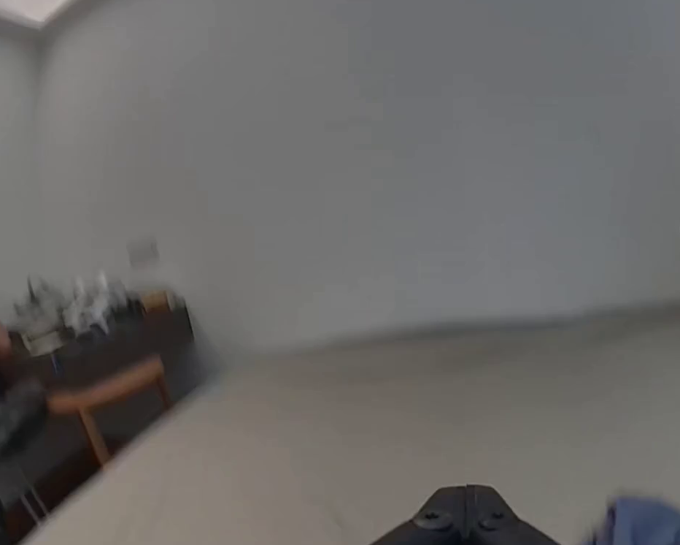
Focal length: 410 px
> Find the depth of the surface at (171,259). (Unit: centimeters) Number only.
168
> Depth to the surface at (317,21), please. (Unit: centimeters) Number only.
138
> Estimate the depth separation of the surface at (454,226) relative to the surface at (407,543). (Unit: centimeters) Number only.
126
